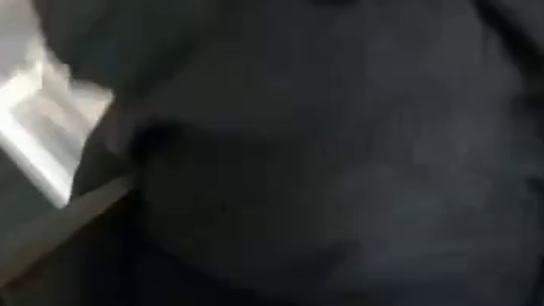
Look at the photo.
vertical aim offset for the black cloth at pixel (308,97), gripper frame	27 millimeters up
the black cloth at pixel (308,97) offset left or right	10 millimeters left
